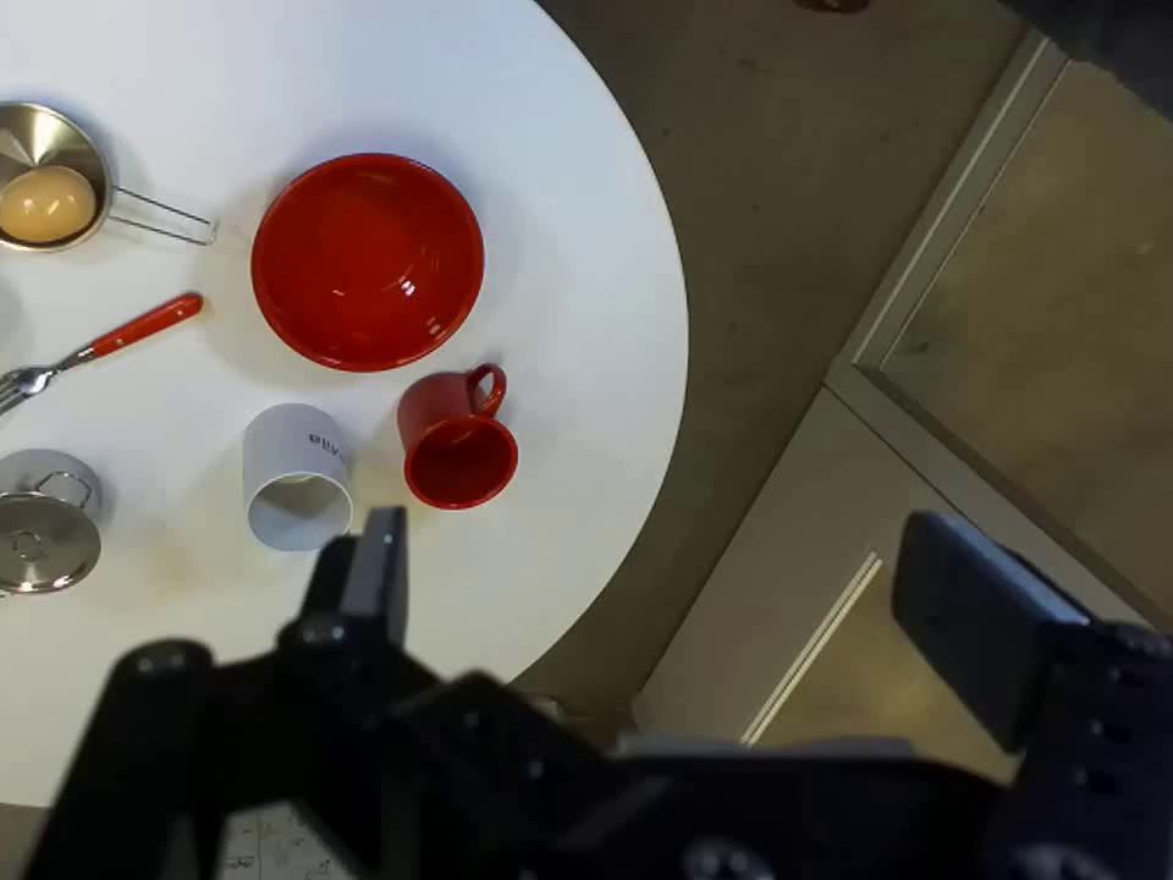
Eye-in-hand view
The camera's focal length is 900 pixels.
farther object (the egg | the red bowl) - the red bowl
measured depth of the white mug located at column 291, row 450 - 0.69 meters
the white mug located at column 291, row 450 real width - 0.08 meters
